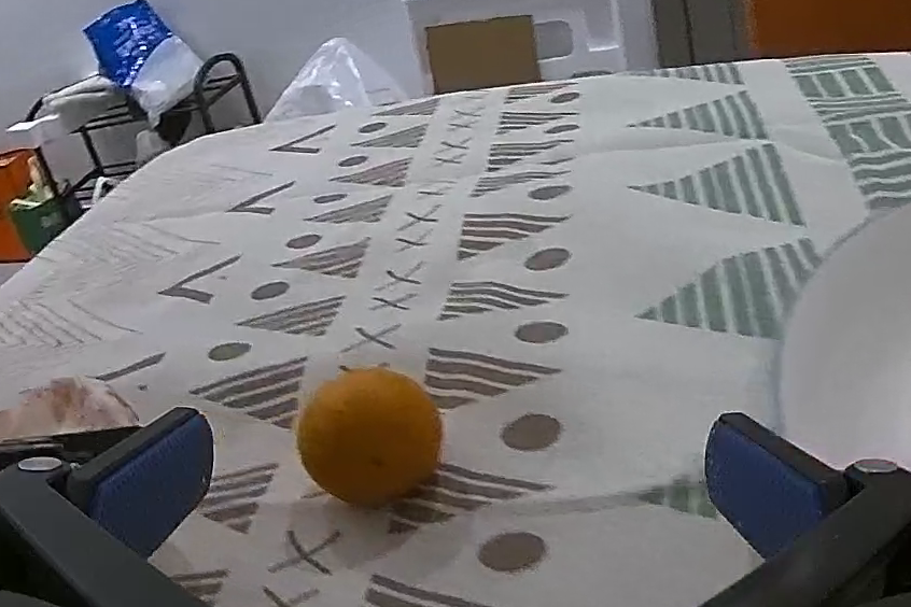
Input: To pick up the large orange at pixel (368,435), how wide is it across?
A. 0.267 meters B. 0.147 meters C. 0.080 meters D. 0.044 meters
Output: D
